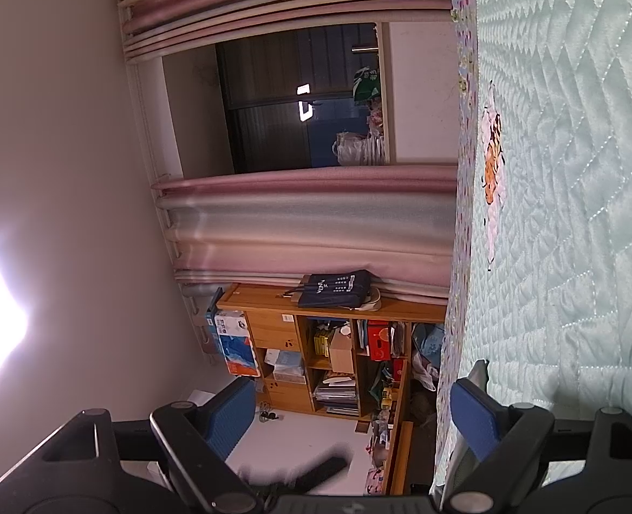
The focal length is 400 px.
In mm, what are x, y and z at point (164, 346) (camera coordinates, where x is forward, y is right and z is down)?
(2751, -1114, 623)

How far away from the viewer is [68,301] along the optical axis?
193.2 cm

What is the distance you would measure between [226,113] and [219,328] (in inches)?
66.94

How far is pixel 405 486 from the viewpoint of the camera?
175.2 centimetres

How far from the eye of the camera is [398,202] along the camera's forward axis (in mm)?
2149

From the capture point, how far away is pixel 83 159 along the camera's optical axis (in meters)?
2.019

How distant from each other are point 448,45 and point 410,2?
0.294 m

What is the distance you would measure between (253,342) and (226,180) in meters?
1.062

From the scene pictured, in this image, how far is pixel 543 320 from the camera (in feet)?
0.577

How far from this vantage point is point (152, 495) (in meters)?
0.054

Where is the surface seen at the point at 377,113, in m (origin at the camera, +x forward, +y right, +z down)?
(2.251, 0.342, -0.844)

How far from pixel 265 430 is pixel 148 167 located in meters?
2.054

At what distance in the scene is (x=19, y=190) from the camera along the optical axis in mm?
1596

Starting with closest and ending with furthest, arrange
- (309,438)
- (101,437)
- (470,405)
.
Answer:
(101,437) < (470,405) < (309,438)

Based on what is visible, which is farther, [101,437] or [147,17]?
[147,17]

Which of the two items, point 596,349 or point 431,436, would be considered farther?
point 431,436

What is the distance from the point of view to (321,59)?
265.3 centimetres

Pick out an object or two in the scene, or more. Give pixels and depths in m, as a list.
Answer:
- bedspread [625, 206]: 0.092 m
- wooden bookshelf [332, 353]: 2.490 m
